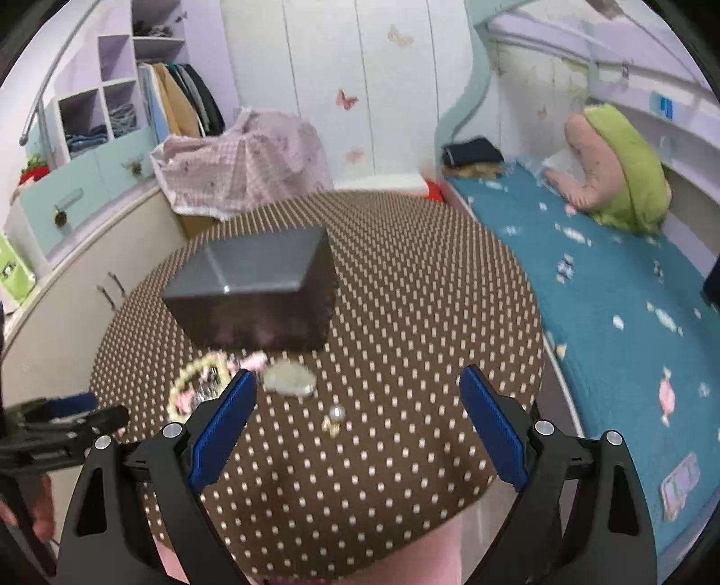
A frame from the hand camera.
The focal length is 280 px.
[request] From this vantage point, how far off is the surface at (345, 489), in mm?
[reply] That's 140 millimetres.
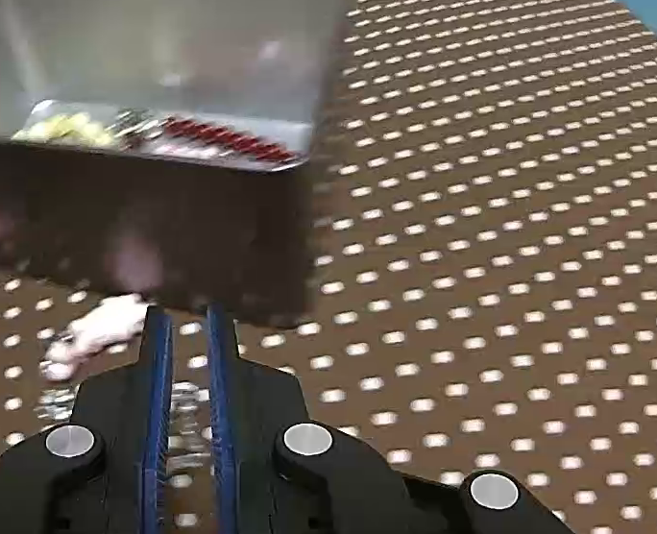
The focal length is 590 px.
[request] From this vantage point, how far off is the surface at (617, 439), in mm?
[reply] That's 164 millimetres.
